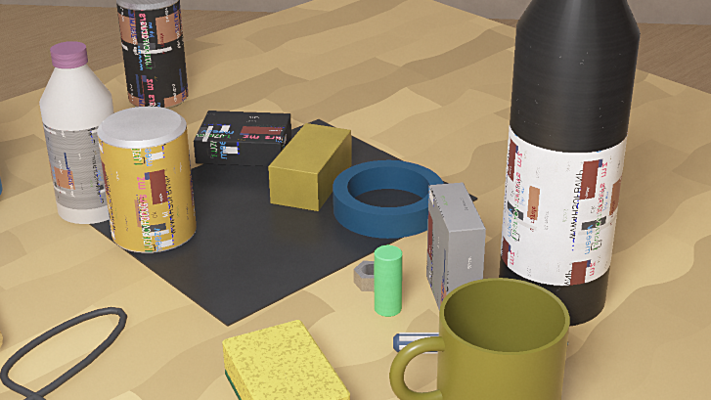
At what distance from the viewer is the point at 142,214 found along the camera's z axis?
929 millimetres

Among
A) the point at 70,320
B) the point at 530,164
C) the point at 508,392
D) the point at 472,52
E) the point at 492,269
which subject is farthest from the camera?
the point at 472,52

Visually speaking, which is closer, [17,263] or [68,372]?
[68,372]

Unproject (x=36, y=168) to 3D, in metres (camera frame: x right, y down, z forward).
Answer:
(-0.316, -0.031, 1.094)

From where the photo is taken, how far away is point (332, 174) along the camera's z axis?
40.70 inches

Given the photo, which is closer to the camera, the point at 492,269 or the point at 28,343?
the point at 28,343

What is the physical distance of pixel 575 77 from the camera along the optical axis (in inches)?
29.67

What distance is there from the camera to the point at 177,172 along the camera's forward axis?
3.037ft

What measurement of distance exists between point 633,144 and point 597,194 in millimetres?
348

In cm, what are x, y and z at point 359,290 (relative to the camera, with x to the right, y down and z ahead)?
(0.3, 7.5, 90.6)

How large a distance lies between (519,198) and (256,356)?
9.00 inches

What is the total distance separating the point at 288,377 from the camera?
2.492 feet

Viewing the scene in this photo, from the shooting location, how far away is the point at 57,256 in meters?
0.955

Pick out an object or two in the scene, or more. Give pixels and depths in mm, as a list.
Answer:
- can (153,46): 1165 mm
- block (309,166): 1004 mm
- bottle (75,134): 953 mm

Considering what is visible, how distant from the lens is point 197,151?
3.568 feet

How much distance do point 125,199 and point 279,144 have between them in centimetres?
19.9

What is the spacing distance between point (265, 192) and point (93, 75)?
195 mm

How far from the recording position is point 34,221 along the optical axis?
3.302 ft
